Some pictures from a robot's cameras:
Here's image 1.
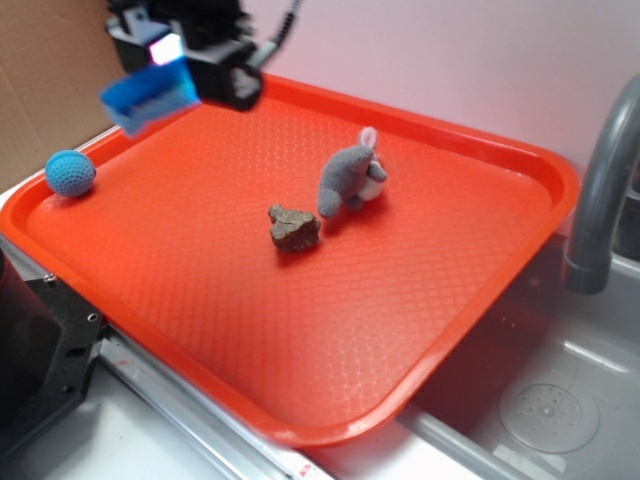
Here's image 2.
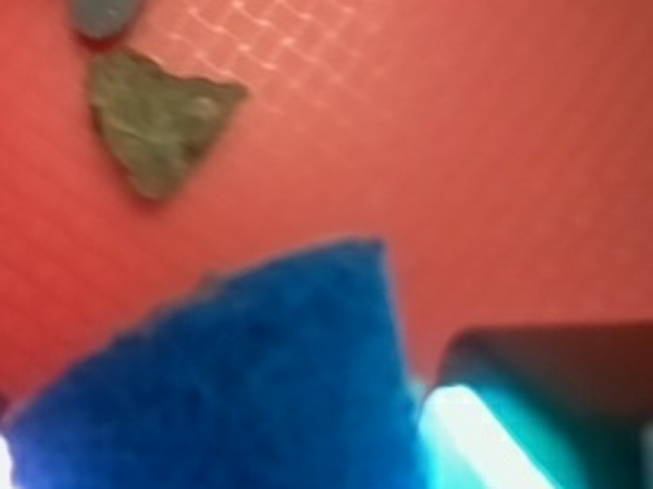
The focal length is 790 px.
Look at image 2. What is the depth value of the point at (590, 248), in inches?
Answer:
8.7 inches
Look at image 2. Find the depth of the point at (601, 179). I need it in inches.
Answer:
8.6 inches
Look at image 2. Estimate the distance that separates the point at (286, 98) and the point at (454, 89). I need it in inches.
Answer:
1.8 inches
